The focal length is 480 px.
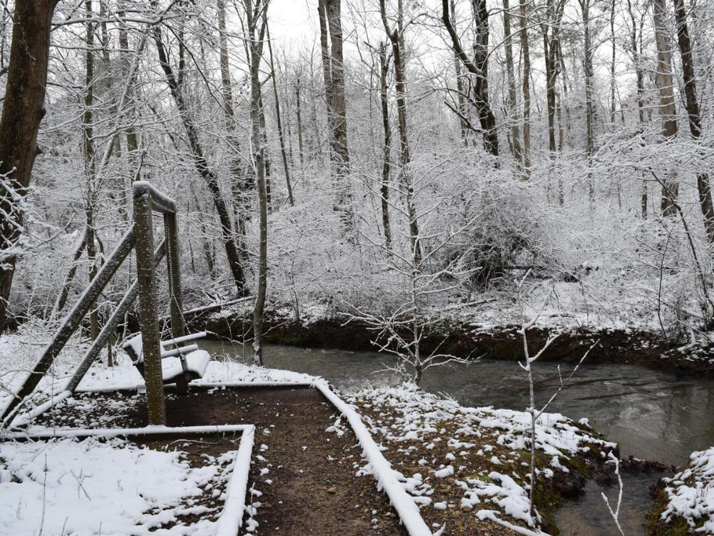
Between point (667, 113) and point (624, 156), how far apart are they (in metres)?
5.93

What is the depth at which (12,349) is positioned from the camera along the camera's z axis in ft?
31.7

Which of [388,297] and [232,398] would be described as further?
[388,297]

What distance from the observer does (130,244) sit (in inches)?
209

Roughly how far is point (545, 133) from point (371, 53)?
21.1 m

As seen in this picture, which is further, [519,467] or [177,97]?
[177,97]

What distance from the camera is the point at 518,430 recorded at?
5.45 metres

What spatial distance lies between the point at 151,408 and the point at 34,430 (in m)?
1.18

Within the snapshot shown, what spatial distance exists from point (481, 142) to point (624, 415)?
360 inches

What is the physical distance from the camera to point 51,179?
508 inches

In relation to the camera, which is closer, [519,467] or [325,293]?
[519,467]

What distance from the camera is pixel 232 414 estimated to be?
631cm

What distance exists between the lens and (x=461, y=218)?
13.8 metres

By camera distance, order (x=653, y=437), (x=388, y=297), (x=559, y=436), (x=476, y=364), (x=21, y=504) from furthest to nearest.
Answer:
(x=388, y=297)
(x=476, y=364)
(x=653, y=437)
(x=559, y=436)
(x=21, y=504)

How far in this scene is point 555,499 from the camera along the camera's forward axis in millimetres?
4605

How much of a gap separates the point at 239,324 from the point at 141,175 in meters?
6.27

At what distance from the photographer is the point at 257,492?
13.3ft

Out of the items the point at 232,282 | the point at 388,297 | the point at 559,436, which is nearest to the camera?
the point at 559,436

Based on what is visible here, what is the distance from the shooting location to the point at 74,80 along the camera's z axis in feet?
25.9

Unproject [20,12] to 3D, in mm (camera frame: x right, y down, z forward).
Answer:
(-3035, -2303, 4354)

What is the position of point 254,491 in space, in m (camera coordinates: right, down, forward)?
(-0.86, 1.87, 4.04)

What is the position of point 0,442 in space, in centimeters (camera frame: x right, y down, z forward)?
(-332, 163, 451)

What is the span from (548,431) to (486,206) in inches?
343
